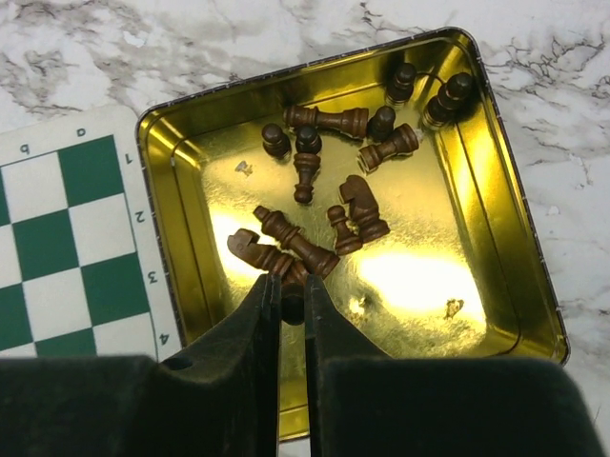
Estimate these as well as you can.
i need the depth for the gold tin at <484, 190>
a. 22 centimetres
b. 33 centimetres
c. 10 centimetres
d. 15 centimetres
a
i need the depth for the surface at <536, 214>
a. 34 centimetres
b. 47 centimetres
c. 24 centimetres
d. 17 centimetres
c
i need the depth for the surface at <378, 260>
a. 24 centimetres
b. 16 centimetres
a
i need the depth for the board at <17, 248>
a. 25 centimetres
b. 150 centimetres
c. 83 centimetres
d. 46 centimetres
a
